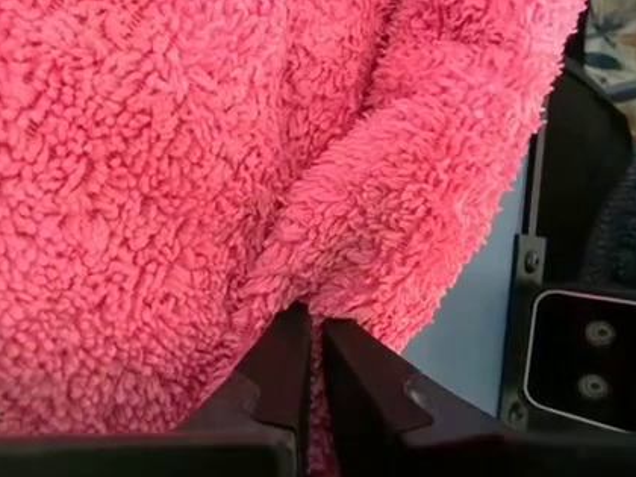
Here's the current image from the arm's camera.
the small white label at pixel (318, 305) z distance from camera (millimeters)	Not in this picture
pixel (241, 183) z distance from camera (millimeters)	111
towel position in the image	(323, 282)
